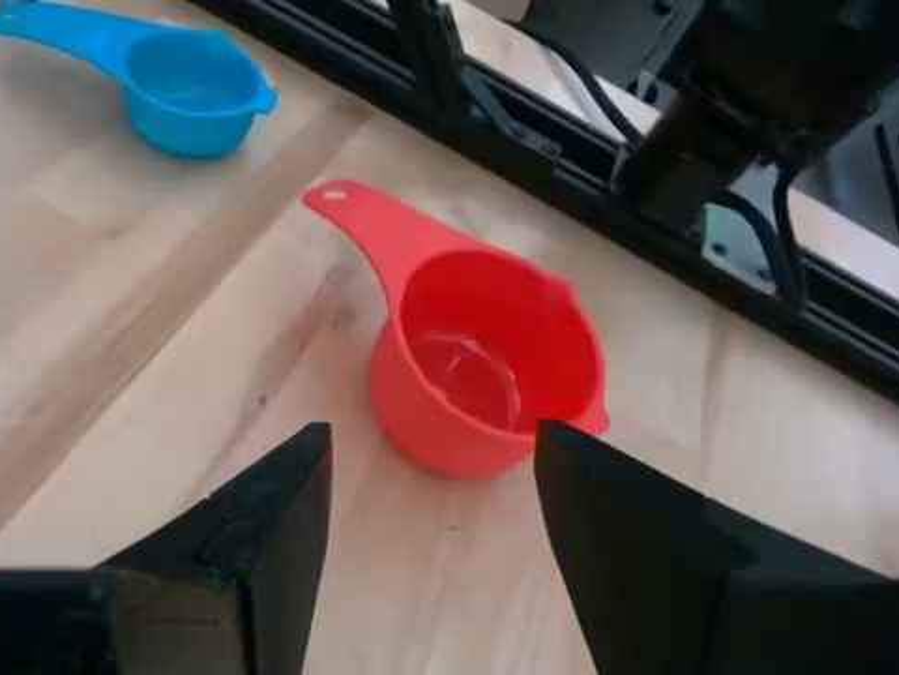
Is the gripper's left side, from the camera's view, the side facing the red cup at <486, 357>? no
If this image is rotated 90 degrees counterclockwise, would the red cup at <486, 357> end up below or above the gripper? above
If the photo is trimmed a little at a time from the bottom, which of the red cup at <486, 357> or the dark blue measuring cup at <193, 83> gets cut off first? the red cup
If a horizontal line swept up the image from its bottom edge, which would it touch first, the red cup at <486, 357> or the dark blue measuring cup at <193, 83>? the red cup
